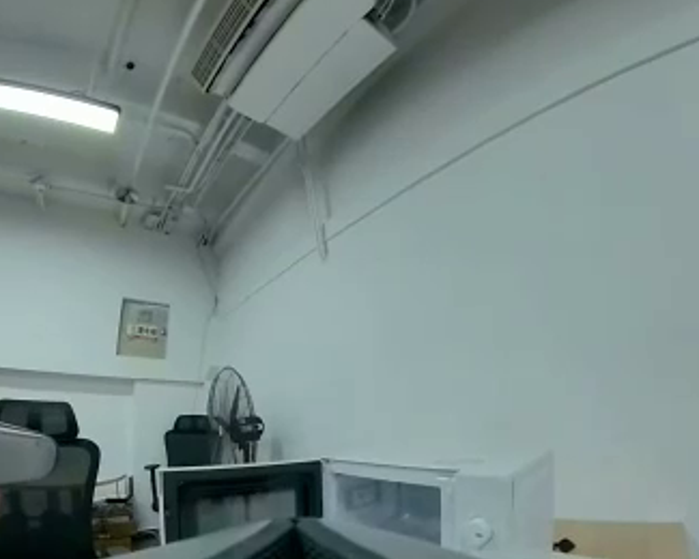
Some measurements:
Can you tell how far point (x=130, y=338) is from the camera, in cm? Roughly is fine. Spell it out.
Answer: Two hundred forty-two centimetres
Can you tell how far point (x=347, y=84) is from the camera, in cm? Roughly is fine. Spell it out.
Answer: One hundred seventy-nine centimetres
Can you tell how far point (x=241, y=123) is from the camera, in cm? Roughly is fine. Spell it out.
Answer: Two hundred twenty centimetres
Can you tell how far point (x=560, y=190) is from the camera, in cm? Roughly is fine. Spell it out.
Answer: One hundred seven centimetres
